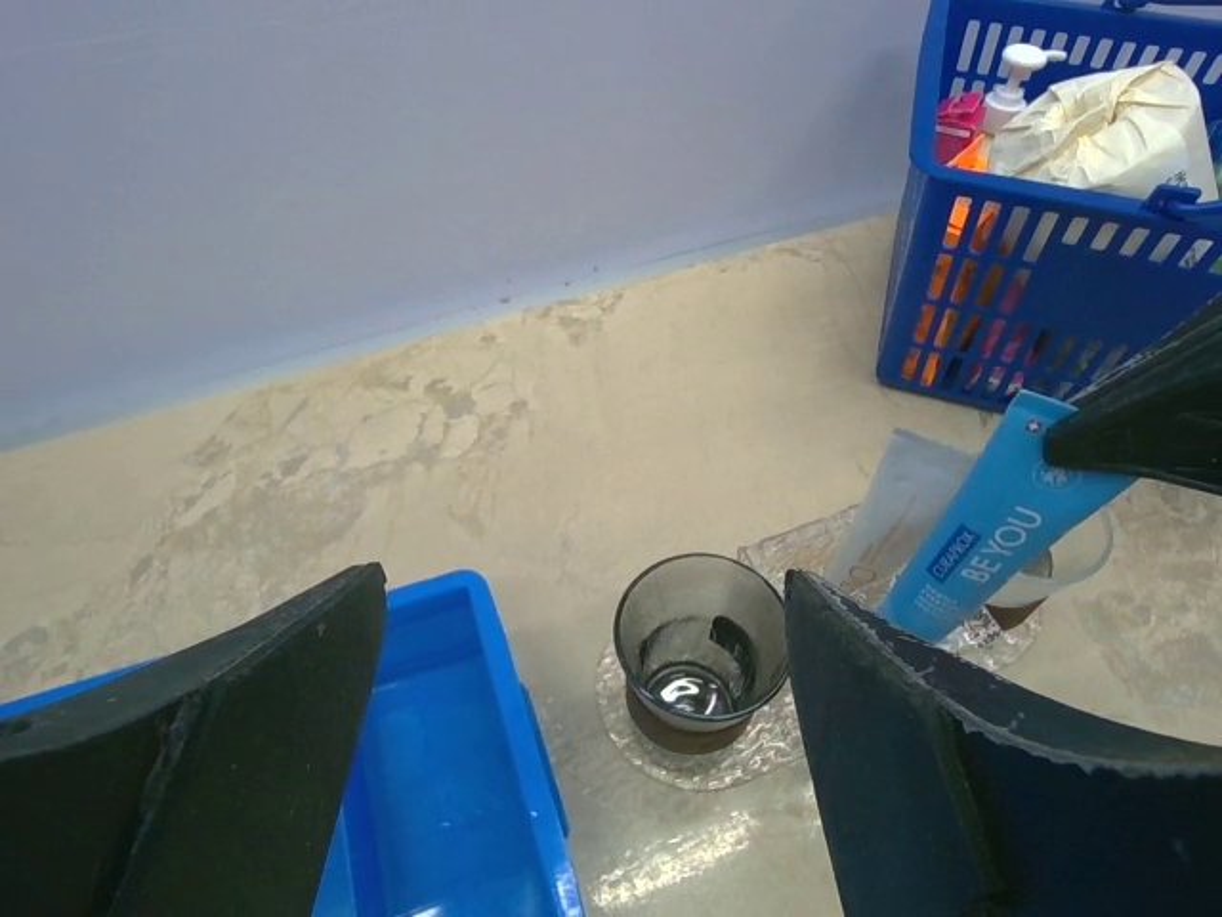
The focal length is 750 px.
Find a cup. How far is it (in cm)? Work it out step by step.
Pixel: (697, 619)
Edge pixels: (694, 554), (707, 750)
Size in pixels = sqrt((707 - 694)**2 + (750 - 554)**2) = 196 px
Real size ~ 9.4 cm
Distance = focal length * real size / size in pixels = 750 * 9.4 / 196 = 36.0 cm
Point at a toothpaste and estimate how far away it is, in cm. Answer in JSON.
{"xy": [1016, 505], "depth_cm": 23.9}
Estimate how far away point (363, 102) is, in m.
0.504
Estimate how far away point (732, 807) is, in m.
0.398
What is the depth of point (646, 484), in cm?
52.8
